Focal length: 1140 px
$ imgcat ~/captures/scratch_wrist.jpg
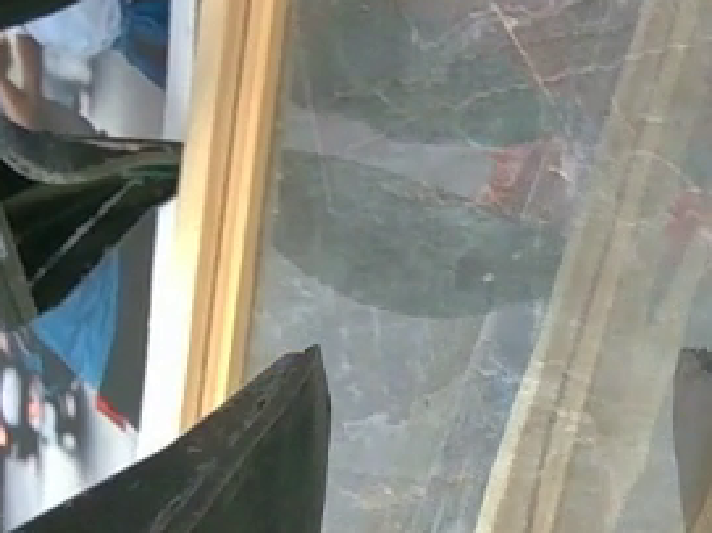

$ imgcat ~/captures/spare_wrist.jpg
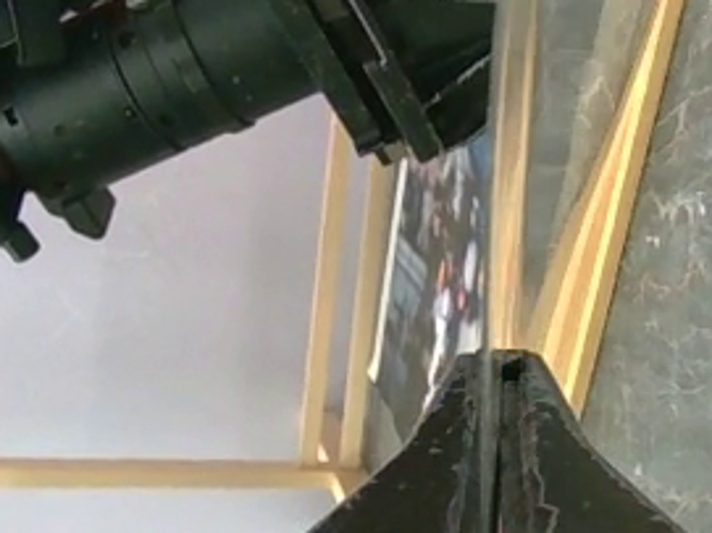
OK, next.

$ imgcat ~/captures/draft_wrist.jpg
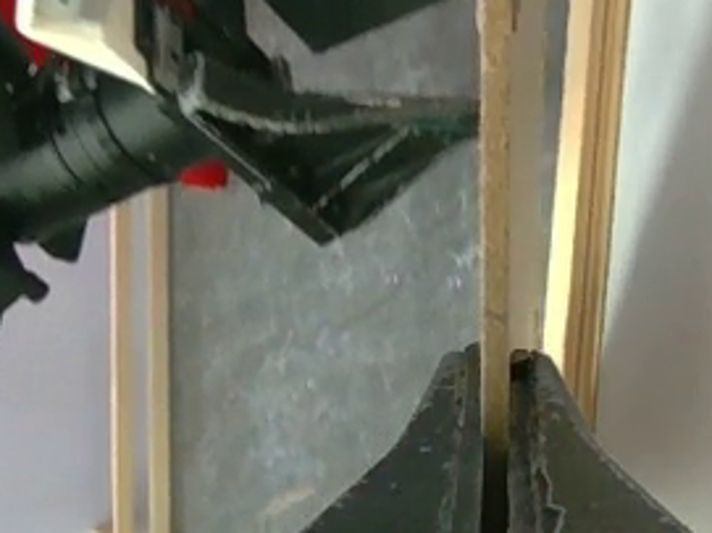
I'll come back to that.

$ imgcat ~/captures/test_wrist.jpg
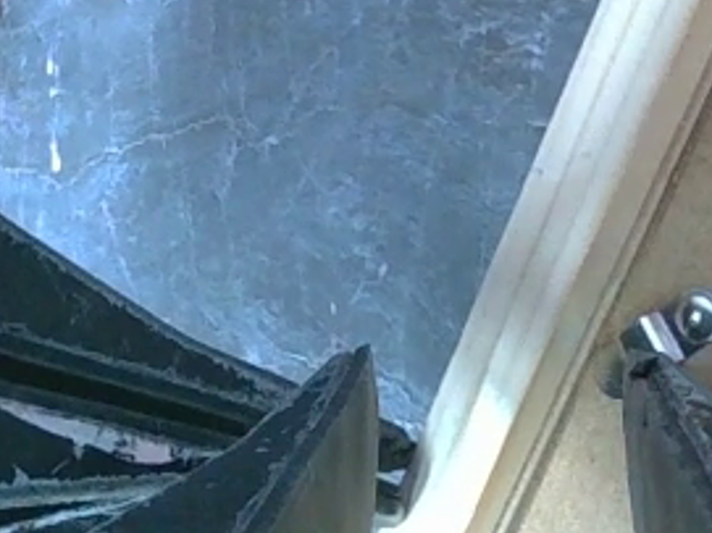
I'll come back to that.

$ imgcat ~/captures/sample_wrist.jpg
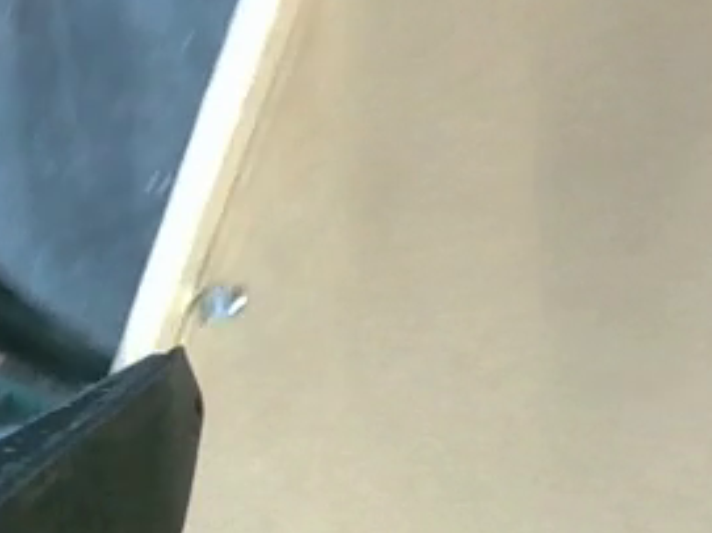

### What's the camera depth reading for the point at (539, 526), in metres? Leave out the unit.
0.25

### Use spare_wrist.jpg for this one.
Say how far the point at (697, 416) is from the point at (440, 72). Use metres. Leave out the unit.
0.14

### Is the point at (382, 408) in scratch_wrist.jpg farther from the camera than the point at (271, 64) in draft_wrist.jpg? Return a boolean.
False

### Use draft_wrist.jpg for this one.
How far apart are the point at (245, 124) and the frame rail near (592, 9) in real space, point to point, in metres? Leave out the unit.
0.15

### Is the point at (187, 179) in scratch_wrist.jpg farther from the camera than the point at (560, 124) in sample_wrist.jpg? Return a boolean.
True

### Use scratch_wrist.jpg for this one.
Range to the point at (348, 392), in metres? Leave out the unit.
0.35

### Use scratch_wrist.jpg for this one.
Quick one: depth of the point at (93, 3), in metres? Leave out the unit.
0.45

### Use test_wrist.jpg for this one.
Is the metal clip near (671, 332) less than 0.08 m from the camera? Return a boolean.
False

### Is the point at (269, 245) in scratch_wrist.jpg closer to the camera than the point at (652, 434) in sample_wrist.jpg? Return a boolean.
False

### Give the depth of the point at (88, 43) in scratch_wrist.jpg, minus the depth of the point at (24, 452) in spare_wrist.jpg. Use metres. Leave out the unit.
-0.42

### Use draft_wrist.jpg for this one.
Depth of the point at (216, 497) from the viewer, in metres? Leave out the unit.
0.84

